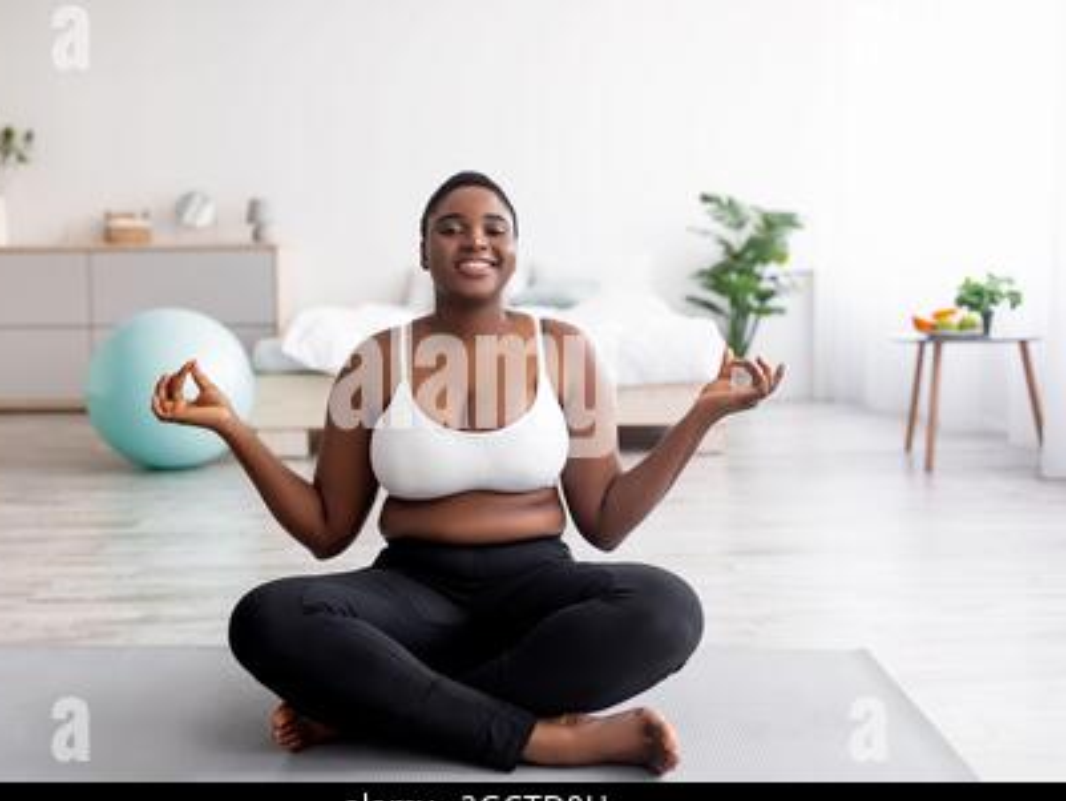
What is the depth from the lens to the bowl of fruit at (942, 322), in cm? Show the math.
Opposite edges: (911, 320), (981, 320)
Real size across the view ≈ 18.5 cm
Size in the image = 981 - 911 = 70 px
Focal length ≈ 1470 px
Depth = focal length · real size / size in the image = 1470 · 18.5 / 70 = 388.5 cm
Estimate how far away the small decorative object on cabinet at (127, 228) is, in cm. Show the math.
Opposite edges: (103, 228), (152, 228)
Real size across the view ≈ 19.2 cm
Size in the image = 152 - 103 = 49 px
Depth = focal length · real size / size in the image = 1470 · 19.2 / 49 = 576.0 cm
